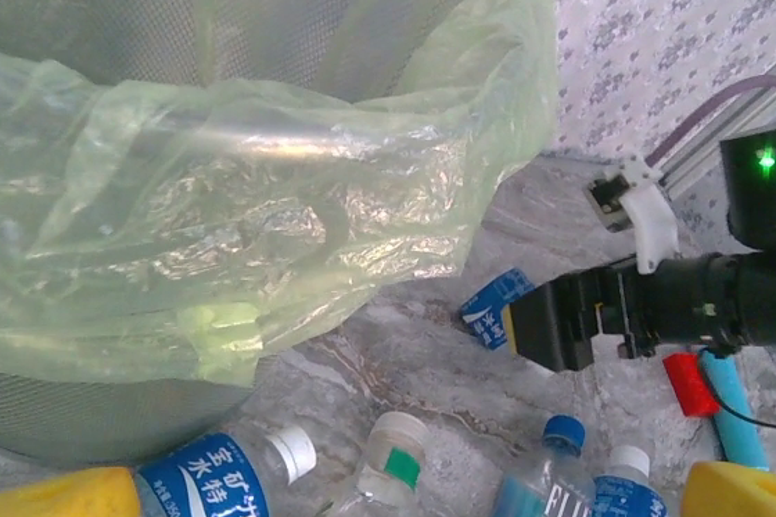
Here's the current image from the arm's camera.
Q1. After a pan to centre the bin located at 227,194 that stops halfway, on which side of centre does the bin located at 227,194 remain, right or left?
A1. left

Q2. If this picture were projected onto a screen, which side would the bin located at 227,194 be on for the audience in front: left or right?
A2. left

